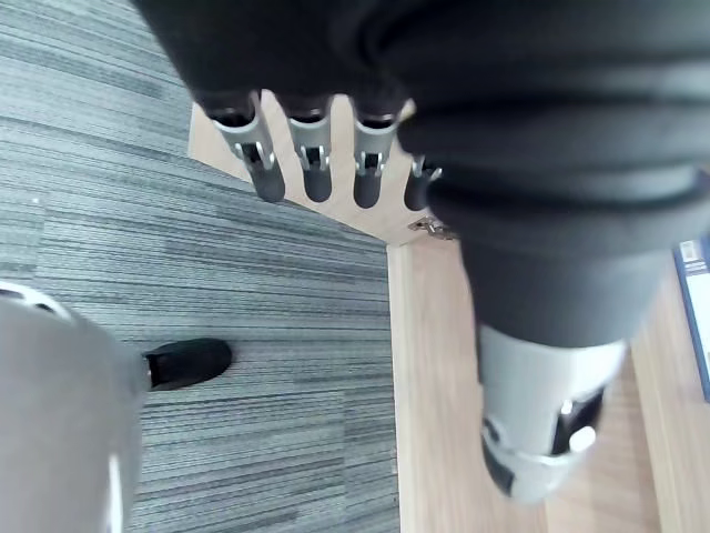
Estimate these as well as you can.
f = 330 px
Any idea how far pixel [208, 488] is from pixel [315, 122], in centimetres? Number only. -> 57.4
How far is pixel [34, 493] from where the picture was taken, in centimetres? Number only. -> 12.5
Could you estimate how far pixel [252, 373] is from the camera, in centimetres? Number only. -> 56.7
So how far away from us is pixel [322, 511] in this picture, in centimetres? Number only. -> 57.4
